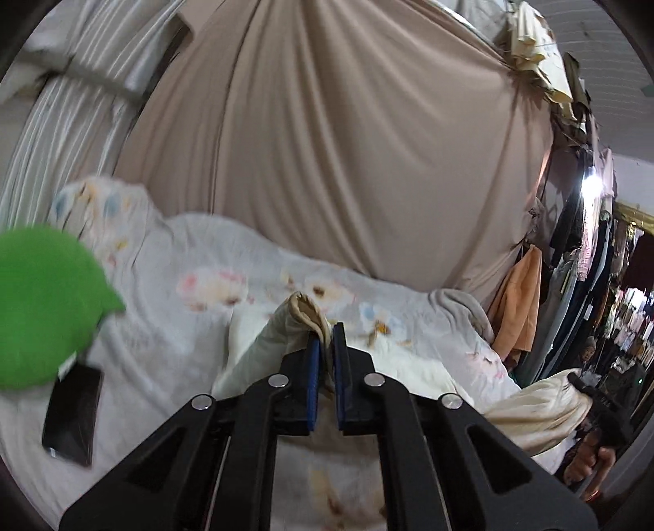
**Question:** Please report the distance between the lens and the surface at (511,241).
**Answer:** Estimated at 954 mm.

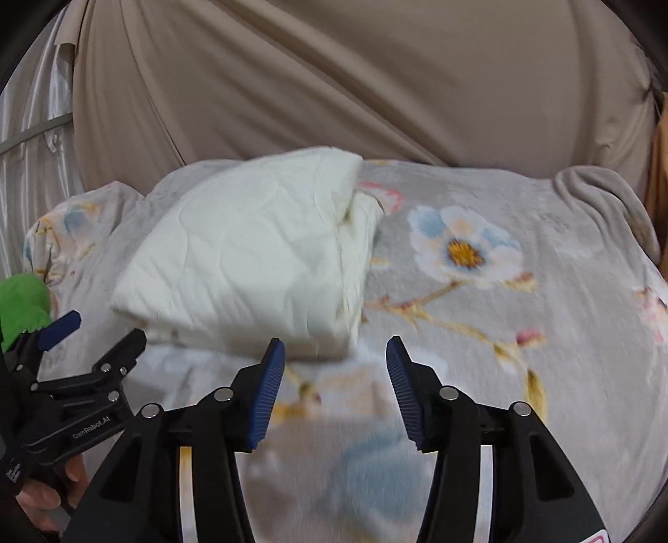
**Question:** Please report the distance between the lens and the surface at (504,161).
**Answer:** Estimated at 456 mm.

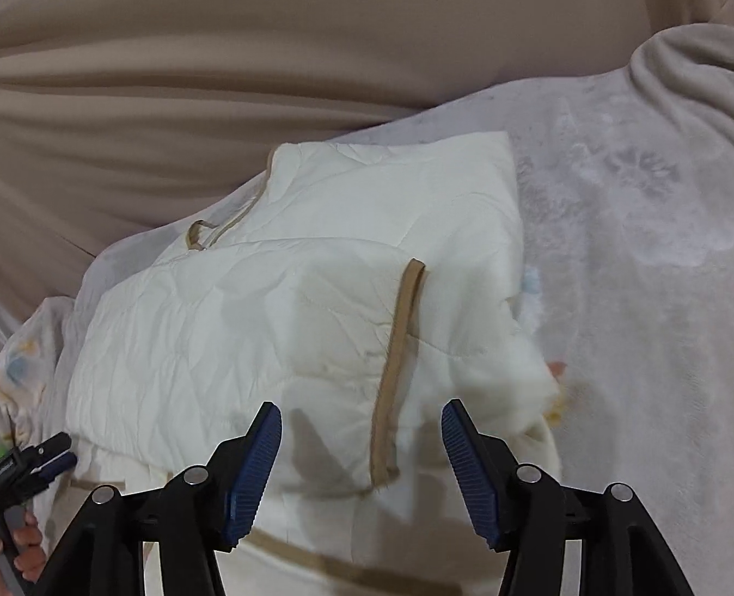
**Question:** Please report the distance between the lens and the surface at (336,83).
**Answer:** Estimated at 334 mm.

